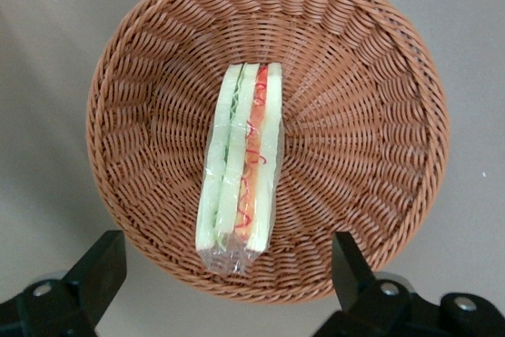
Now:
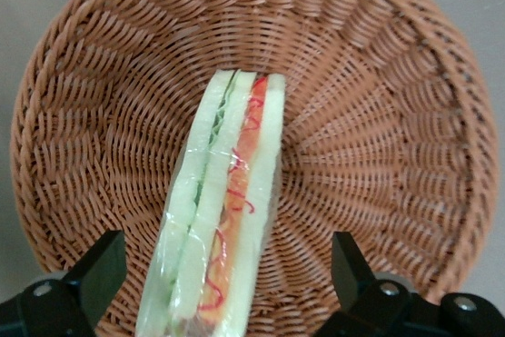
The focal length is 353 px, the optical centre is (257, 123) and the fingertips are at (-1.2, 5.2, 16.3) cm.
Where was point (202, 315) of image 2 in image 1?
[238, 231]
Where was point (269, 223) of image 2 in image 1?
[277, 170]
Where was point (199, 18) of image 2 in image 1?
[211, 27]
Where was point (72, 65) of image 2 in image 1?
[123, 74]
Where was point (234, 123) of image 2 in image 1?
[246, 102]
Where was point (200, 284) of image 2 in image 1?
[234, 212]
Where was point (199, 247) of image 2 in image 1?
[231, 188]
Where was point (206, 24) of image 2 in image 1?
[217, 30]
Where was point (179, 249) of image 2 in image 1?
[217, 191]
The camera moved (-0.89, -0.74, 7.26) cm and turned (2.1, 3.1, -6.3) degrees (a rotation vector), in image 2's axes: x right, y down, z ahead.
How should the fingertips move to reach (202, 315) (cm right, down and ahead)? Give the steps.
In image 1: (238, 231)
Lens distortion: small
Corrected for the turn = (238, 231) rotated by (-2.1, -3.1, 6.3) degrees = (206, 242)
Shift in y = 242 - 315 = -73 px
Pixels from centre = 242 - 123 = 119 px
Depth = (focal length * move down - pixels from centre * move ahead) / shift = (353 * (-0.74) - 119 * 7.26) / (-73) = (-261.22 - 863.94) / (-73) = -1125.16 / (-73) = 15.4 cm
Right of the camera = (x - centre x) * depth / focal length = (202 - 257) * 15.4 / 353 = -2.4 cm
Down from the camera = (y - centre y) * depth / focal length = (315 - 123) * 15.4 / 353 = 8.4 cm
From the fingertips = (right, down, depth) - fingertips = (-2.4, 8.4, 15.4) - (-1.2, 5.2, 16.3) = (-1.2, 3.2, -0.9) cm
Between the fingers? no
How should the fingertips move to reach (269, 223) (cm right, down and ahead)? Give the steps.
In image 1: (277, 170)
Lens distortion: small
Corrected for the turn = (277, 170) rotated by (-2.1, -3.1, 6.3) degrees = (252, 184)
Shift in y = 184 - 223 = -39 px
Pixels from centre = 184 - 123 = 61 px
Depth = (focal length * move down - pixels from centre * move ahead) / shift = (353 * (-0.74) - 61 * 7.26) / (-39) = (-261.22 - 442.86) / (-39) = -704.08 / (-39) = 18.1 cm
Right of the camera = (x - centre x) * depth / focal length = (269 - 257) * 18.1 / 353 = 0.6 cm
Down from the camera = (y - centre y) * depth / focal length = (223 - 123) * 18.1 / 353 = 5.1 cm
From the fingertips = (right, down, depth) - fingertips = (0.6, 5.1, 18.1) - (-1.2, 5.2, 16.3) = (1.8, -0.1, 1.8) cm
Between the fingers? no
